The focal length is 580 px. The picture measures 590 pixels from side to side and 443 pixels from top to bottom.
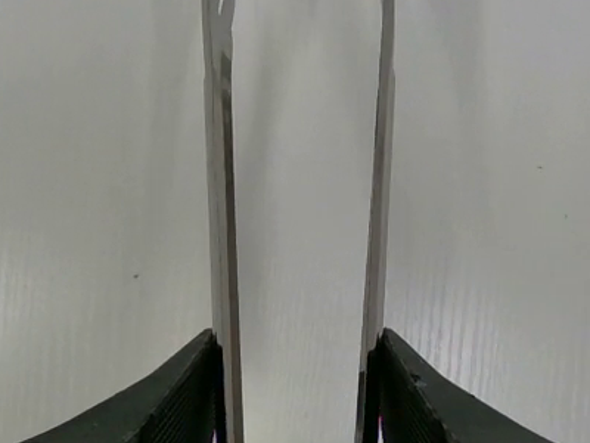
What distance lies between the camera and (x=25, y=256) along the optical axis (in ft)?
0.802

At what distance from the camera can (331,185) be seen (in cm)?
25.1

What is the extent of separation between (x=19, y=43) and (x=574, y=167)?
0.246 m

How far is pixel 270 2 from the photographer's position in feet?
0.834

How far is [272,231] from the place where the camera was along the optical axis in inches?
9.80

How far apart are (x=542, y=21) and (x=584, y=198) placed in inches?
3.21

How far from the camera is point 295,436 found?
245 millimetres

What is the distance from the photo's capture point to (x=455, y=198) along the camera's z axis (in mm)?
253

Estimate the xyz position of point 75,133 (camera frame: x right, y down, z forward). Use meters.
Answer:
(-0.092, -0.037, 0.248)

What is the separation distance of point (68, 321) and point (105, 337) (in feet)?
0.055

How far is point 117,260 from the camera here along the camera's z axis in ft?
0.806

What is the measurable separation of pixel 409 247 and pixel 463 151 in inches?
1.92

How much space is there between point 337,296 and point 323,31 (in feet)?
0.374

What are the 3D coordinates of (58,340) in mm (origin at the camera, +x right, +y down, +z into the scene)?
(-100, 50, 243)

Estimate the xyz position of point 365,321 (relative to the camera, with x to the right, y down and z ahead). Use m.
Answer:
(0.031, 0.043, 0.248)

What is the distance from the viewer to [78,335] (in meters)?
0.243

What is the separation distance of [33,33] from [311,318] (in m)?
0.168

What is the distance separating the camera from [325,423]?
0.805 feet
